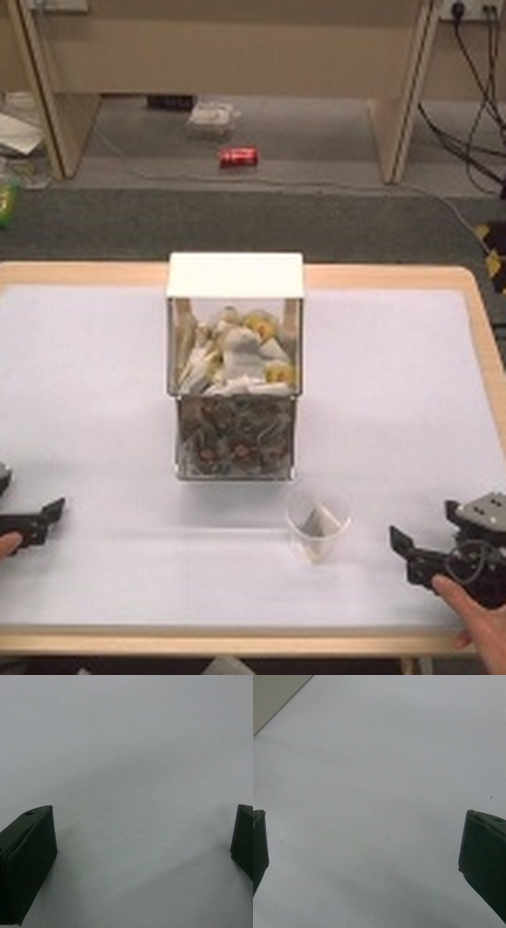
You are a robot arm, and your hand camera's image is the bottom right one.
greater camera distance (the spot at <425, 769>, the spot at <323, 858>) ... The spot at <425, 769>.
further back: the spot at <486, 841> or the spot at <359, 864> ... The spot at <359, 864>.
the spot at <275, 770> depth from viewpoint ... 7.0 inches.
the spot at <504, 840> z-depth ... 3.1 inches.
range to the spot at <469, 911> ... 4.9 inches.
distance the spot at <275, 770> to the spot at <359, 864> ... 3.7 inches.
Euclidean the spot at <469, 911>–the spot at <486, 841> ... 2.2 inches.
